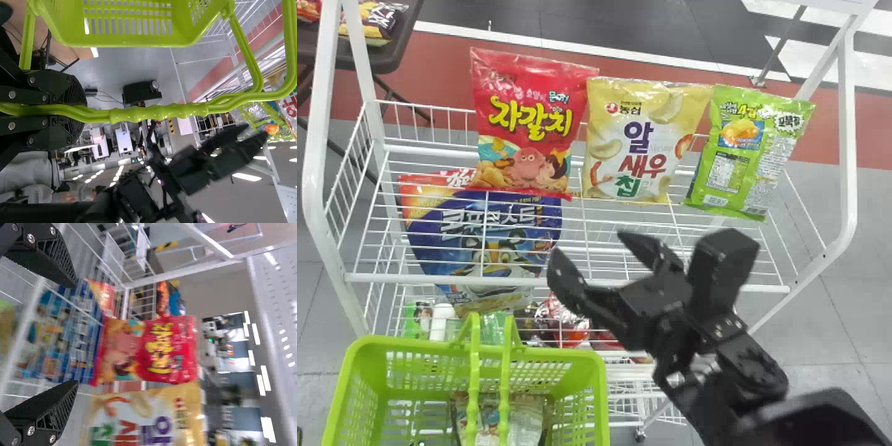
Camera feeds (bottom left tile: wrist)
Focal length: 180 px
What's the camera depth reading for the red bag at [158, 348] in millimeters? Leave out the unit.
Answer: 380
From the camera's point of view, which is nearer: the surface at [171, 294] or the surface at [127, 432]?
Answer: surface at [127, 432]
Could you figure out which of the surface at [42, 259] and the surface at [280, 348] is farther away?
Answer: surface at [280, 348]
how far away is the surface at [51, 439] from the camera in this shot
In millimeters, please. Leave out the unit.
Answer: 111
I want to know how far the surface at [118, 394] is from the camera. In millimeters, please. Leave out the unit.
Answer: 354
Could you estimate how far the surface at [288, 355] is from the camera in millimeters? Leave out the unit.
Answer: 328
Work out how far the surface at [171, 294] is from the red bag at [158, 348]. In millimeters, please. Leave out the unit.
Answer: 1398
How much distance lies between the surface at [127, 432] and the surface at [42, 259], point to point in millimeters? Leave out the unit.
Answer: 290
